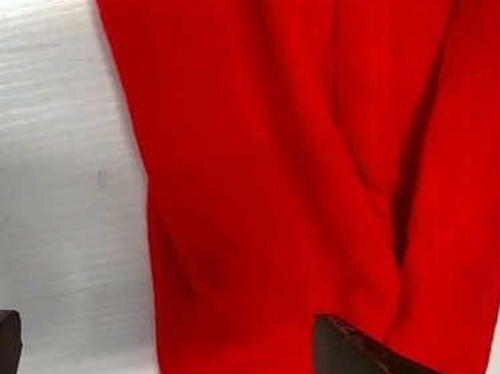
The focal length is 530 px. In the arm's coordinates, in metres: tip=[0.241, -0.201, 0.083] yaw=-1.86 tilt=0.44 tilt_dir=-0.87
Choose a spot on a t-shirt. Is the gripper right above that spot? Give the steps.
T-shirt: at (300, 167)
Spot straight below the gripper: (125, 220)
Gap right in the picture ≈ 0.070 m
Gap up in the picture ≈ 0.019 m
Picture right, in the arm's axes = (cos(yaw), sin(yaw)) = (cos(-1.86), sin(-1.86)) = (-0.285, -0.958)
Picture up, in the arm's axes = (-sin(yaw), cos(yaw)) = (0.958, -0.285)
Move = gap right × picture right + gap up × picture up = 0.070 × (-0.285, -0.958) + 0.019 × (0.958, -0.285) = (-0.002, -0.072) m
Goal = tip + move = (0.241, -0.201) + (-0.002, -0.072) = (0.239, -0.273) m
Distance to move = √((-0.002)² + (-0.072)²) = 0.072 m
Lined up (within 0.02 m)? 0.072 ≥ 0.02, so no
